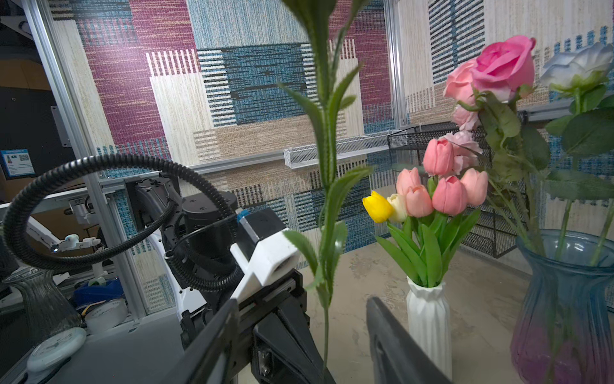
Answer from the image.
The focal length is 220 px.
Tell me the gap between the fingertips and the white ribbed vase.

31.4 cm

